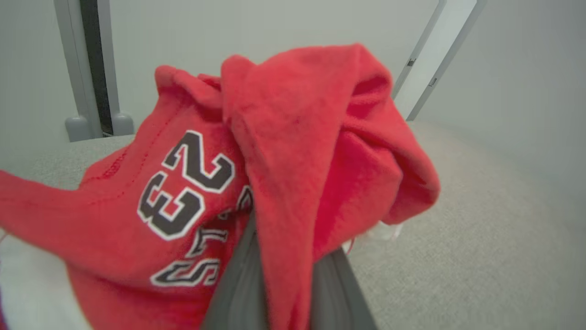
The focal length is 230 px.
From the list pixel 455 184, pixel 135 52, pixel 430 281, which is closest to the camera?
pixel 430 281

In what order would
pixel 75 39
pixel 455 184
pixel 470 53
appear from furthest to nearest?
pixel 470 53
pixel 75 39
pixel 455 184

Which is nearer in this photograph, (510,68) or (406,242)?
(406,242)

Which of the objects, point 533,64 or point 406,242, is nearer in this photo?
point 406,242

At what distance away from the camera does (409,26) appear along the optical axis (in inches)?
32.73

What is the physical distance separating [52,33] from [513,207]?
2.535 ft

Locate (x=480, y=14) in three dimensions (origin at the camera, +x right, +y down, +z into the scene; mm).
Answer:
(674, -533, 754)

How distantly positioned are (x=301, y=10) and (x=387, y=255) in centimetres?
60.2

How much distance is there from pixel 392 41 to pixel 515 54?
392 mm

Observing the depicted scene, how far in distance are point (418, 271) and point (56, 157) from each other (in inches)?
14.18

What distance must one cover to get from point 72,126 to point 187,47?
28.2 cm

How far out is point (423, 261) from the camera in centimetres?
19.7

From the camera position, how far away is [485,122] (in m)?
0.775

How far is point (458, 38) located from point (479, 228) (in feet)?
2.908

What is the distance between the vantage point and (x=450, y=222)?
0.253m

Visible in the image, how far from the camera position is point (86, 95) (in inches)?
16.76

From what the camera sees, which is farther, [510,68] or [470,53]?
[470,53]

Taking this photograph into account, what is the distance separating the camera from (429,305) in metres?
0.164

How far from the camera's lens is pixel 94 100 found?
441 mm

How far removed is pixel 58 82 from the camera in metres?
0.385

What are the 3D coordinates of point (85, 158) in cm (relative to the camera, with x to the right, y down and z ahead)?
(-20.7, -0.6, 21.9)

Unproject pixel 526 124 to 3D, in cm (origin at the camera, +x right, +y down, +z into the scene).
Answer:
(75.5, -12.7, 68.2)

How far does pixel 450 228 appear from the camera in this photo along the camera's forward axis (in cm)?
24.3
